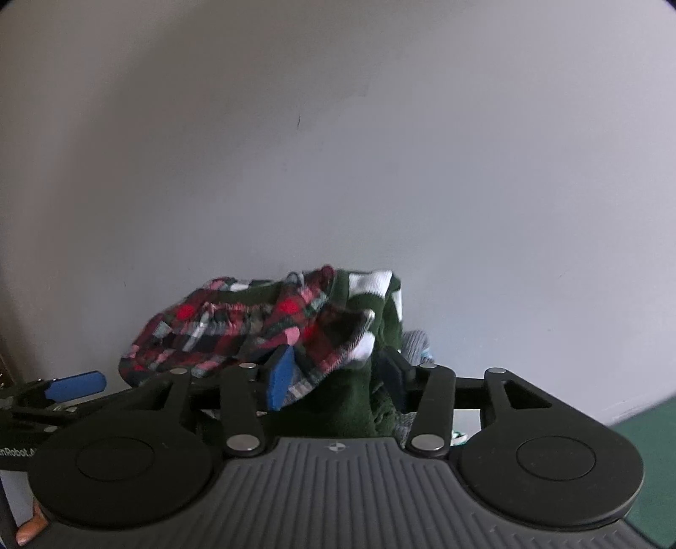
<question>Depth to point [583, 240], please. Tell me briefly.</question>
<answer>Approximately 26.7 centimetres.</answer>
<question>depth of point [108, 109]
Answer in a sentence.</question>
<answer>The camera is 37.5 centimetres from point [108, 109].</answer>
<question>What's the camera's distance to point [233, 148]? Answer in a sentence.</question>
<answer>It's 34.3 centimetres away.</answer>
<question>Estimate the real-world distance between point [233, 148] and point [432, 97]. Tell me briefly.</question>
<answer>About 23.4 centimetres apart.</answer>
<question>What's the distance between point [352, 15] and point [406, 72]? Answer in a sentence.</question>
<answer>I get 9.4 centimetres.</answer>
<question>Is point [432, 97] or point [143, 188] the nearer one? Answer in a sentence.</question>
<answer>Pretty sure it's point [432, 97].</answer>
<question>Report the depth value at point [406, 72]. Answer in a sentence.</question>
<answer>Its depth is about 26.5 centimetres.</answer>
